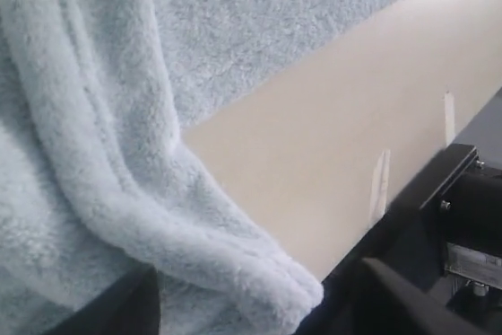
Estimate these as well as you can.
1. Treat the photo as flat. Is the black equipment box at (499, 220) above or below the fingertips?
Above
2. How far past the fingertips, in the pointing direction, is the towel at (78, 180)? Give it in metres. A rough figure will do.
0.05m
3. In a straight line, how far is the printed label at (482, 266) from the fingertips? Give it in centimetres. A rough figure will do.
32cm
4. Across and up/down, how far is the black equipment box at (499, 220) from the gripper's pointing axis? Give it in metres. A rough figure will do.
Right 0.19m / down 0.07m
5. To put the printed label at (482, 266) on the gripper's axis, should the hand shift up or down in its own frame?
Down
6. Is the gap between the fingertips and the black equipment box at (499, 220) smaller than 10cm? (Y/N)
N
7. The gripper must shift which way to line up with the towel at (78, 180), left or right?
Left
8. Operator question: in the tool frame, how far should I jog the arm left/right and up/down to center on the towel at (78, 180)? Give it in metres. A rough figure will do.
Left 0.07m / up 0.02m
